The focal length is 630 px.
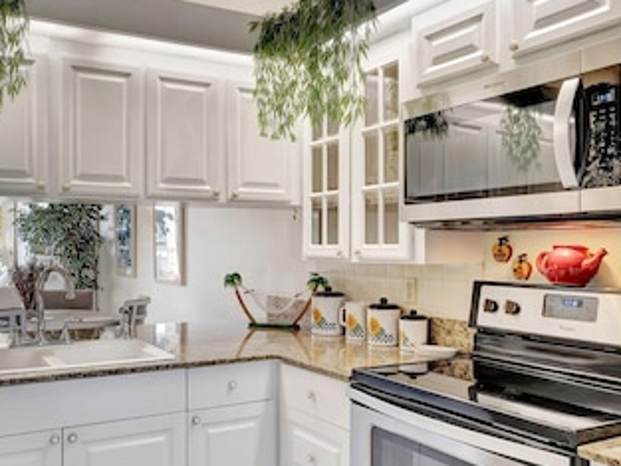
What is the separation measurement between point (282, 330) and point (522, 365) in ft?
4.28

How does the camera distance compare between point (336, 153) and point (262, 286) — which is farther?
point (262, 286)

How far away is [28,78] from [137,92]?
1.55ft

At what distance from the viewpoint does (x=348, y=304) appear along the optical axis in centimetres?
298

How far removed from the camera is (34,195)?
2465 millimetres

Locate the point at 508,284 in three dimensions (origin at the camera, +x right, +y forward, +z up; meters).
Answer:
(0.69, 2.33, -0.19)

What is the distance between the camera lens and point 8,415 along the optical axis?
194 cm

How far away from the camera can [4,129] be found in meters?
2.35

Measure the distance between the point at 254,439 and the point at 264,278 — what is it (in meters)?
1.38

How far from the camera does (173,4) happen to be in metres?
2.54

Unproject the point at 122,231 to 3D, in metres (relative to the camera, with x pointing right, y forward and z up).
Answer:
(-2.05, 6.55, 0.02)

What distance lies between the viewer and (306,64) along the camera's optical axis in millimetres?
2537

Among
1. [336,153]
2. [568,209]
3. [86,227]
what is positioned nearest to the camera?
[568,209]

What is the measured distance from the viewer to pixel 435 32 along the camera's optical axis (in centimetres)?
235

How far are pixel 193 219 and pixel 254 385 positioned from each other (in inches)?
103

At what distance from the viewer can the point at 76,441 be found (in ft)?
6.78

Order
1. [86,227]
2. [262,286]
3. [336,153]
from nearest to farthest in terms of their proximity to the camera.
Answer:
[336,153] → [262,286] → [86,227]

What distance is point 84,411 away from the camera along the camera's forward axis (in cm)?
209

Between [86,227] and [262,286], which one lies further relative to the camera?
[86,227]

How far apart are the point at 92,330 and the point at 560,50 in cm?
245

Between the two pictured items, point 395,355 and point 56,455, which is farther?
point 395,355

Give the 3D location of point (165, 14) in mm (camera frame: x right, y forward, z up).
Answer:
(-600, 2529, 892)

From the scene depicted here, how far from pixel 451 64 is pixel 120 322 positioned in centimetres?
188
